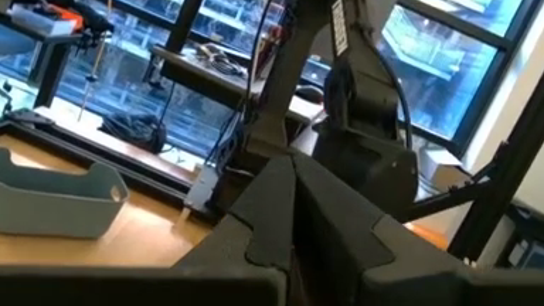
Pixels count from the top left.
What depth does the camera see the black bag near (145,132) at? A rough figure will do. 3067 millimeters
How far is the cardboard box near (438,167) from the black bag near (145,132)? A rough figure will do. 2004 millimeters
